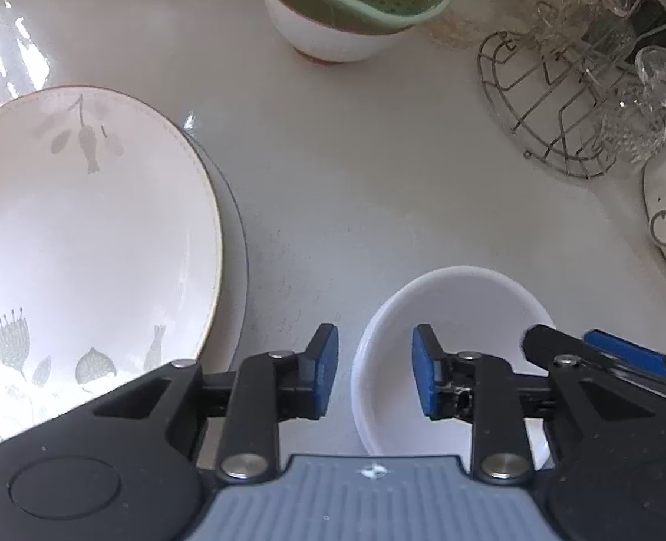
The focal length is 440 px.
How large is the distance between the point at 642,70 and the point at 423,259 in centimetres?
21.7

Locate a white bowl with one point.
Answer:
(460,334)

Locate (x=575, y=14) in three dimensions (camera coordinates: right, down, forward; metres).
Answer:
(0.207, -0.220, 0.294)

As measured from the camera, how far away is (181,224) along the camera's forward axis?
8.22 inches

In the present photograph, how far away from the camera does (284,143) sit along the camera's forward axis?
0.28 m

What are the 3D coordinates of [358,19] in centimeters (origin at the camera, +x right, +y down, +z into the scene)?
(1.3, -14.7, 23.1)

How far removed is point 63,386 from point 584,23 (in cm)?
46.7

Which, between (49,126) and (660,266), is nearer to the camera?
(49,126)

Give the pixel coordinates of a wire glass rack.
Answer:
(571, 98)

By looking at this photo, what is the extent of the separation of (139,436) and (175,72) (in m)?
0.28

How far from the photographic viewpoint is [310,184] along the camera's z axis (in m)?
0.28

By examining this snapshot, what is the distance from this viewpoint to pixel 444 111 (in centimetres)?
32.7

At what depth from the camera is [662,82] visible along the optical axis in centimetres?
23.5

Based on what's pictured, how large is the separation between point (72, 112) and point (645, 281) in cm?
47.1

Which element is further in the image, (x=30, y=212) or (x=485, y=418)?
(x=30, y=212)

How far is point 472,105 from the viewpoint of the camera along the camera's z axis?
1.107 ft

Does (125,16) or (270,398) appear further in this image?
(125,16)

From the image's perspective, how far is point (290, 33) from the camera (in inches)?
10.37

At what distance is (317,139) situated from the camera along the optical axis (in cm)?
29.1
